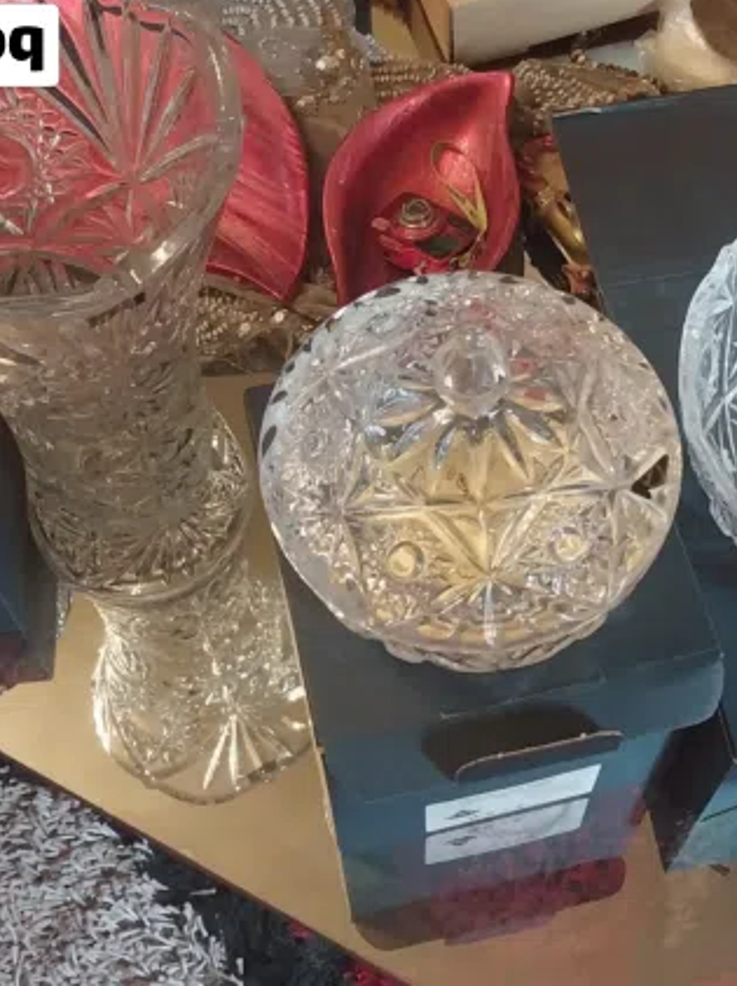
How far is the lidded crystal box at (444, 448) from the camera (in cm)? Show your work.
Edges: (258, 472), (681, 472)
Physical size ≈ 14.6 cm
Size in pixels = 681 − 258 = 423 px
Focal length ≈ 1120 px
Depth = focal length × physical size ÷ size in pixels = 1120 × 14.6 ÷ 423 = 38.7 cm
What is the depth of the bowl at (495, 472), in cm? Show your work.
Edges: (258, 472), (681, 472)
Physical size ≈ 14.7 cm
Size in pixels = 681 − 258 = 423 px
Depth = focal length × physical size ÷ size in pixels = 1120 × 14.7 ÷ 423 = 38.9 cm
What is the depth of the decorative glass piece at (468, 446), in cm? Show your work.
Edges: (259, 470), (682, 470)
Physical size ≈ 14.7 cm
Size in pixels = 682 − 259 = 423 px
Depth = focal length × physical size ÷ size in pixels = 1120 × 14.7 ÷ 423 = 38.9 cm
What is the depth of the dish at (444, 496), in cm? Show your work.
Edges: (259, 470), (682, 470)
Physical size ≈ 14.7 cm
Size in pixels = 682 − 259 = 423 px
Depth = focal length × physical size ÷ size in pixels = 1120 × 14.7 ÷ 423 = 38.9 cm
